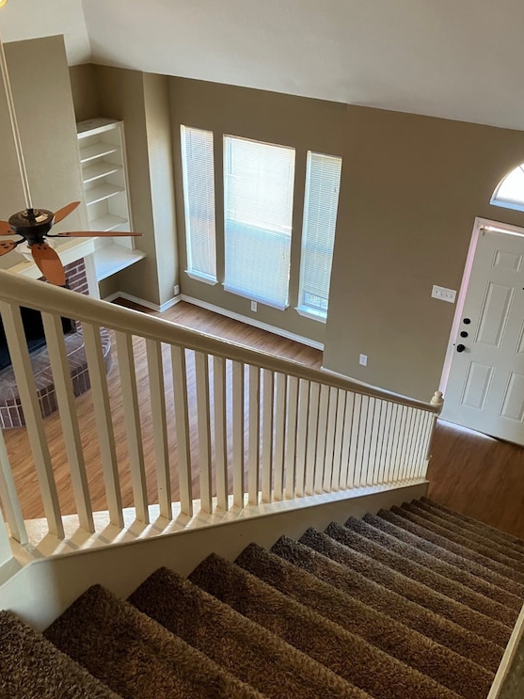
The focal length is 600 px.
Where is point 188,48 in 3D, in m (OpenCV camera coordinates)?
(-0.61, -2.51, 5.01)

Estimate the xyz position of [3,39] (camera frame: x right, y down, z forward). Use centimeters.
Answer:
(-199, -238, 460)

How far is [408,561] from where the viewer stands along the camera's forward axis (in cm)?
278

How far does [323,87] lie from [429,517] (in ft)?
11.2

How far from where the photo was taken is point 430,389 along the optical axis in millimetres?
5801

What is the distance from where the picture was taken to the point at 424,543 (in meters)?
3.26

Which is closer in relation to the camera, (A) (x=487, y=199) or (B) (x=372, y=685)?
(B) (x=372, y=685)

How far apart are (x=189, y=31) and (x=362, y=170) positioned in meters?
1.81

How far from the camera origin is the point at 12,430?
208 inches

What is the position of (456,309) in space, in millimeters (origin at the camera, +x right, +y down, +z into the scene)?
(1714, -348, 5334)

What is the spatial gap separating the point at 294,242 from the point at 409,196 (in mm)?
1587

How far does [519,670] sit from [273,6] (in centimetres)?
410

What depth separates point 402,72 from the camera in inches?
165

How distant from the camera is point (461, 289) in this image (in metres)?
5.23

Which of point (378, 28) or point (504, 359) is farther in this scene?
point (504, 359)

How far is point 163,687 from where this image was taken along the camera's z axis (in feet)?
4.49

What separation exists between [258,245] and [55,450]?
3169 millimetres

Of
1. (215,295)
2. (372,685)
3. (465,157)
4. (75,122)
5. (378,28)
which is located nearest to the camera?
(372,685)

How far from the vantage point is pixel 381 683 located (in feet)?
5.39

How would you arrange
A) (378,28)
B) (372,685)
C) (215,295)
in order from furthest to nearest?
(215,295) > (378,28) > (372,685)

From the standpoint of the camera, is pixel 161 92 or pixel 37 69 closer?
pixel 37 69

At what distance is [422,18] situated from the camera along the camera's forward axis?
344 cm

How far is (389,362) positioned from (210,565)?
13.9 ft
